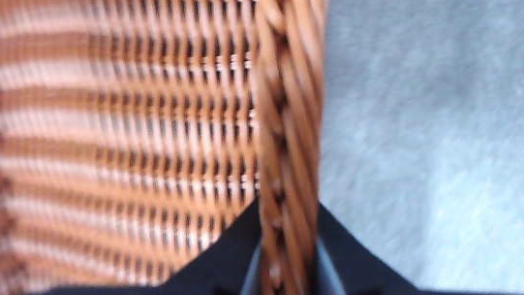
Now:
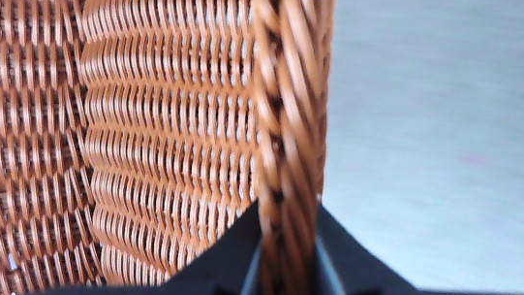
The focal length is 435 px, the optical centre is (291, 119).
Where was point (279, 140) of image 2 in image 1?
moved
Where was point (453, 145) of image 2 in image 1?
hidden
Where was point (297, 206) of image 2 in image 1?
moved
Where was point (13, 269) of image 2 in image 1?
out of view
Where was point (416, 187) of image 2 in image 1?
out of view
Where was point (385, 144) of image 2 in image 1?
hidden
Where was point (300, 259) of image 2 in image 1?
moved
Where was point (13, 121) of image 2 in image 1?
out of view
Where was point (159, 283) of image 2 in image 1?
on the gripper
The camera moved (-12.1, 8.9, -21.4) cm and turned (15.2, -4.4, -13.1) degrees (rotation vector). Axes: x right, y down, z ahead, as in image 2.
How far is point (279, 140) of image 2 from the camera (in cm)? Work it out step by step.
Match in image 1: it moved, so can't triangulate
Depth: about 10.2 cm
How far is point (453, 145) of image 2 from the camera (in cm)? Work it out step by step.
Match in image 1: hidden, so can't triangulate
Depth: about 36.3 cm
